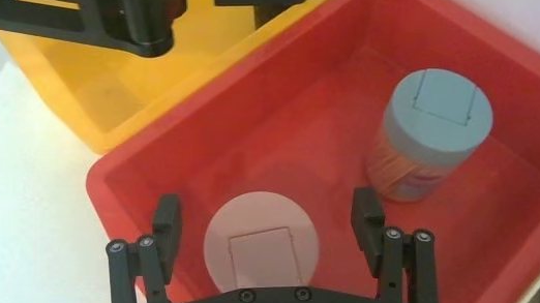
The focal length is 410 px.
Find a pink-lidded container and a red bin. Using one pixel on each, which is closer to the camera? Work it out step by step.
Pink-lidded container: at (261, 243), depth ≈ 17.5 cm
Red bin: at (154, 148), depth ≈ 22.5 cm
Comparison: 17.5 < 22.5
Closer to the camera: pink-lidded container
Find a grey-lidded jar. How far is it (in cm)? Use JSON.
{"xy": [430, 133], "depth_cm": 19.8}
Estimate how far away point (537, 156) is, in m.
0.258
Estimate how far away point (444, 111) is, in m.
0.202
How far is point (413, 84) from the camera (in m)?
0.211
